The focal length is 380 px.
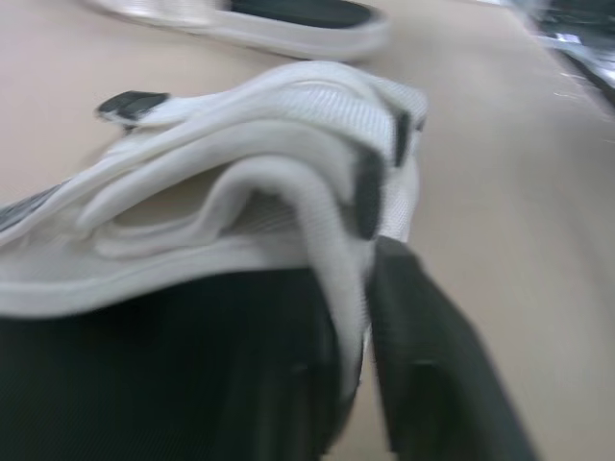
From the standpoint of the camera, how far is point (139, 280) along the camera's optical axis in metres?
0.088

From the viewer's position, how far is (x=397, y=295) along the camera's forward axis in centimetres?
6.5

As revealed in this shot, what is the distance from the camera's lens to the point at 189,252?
0.084 metres

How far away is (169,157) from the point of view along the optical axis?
0.077m

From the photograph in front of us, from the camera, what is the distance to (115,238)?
0.090 metres

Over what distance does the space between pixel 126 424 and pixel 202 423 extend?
0.055 ft

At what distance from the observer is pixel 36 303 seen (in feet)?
0.305

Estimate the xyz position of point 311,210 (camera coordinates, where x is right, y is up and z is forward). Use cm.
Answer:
(0.0, 0.3, 6.5)

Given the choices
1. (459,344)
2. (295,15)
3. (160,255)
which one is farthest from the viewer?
(295,15)

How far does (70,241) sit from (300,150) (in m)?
0.068

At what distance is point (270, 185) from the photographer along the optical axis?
0.066 m

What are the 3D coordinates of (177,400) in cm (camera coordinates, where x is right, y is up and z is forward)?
(-3.0, -3.9, 8.4)

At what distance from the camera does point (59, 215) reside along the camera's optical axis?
95mm

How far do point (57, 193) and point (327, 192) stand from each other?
0.238 feet

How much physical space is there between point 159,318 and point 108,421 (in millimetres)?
24

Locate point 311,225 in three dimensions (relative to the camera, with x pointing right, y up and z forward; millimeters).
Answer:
(1, 1, 66)

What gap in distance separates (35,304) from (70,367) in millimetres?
19

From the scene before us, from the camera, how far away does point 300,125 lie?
0.069 meters

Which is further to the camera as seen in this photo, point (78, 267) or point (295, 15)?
point (295, 15)

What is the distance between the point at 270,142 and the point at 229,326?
0.137 feet

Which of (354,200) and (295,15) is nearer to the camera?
(354,200)

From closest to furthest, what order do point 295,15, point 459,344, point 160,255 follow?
1. point 459,344
2. point 160,255
3. point 295,15

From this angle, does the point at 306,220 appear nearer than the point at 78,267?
Yes
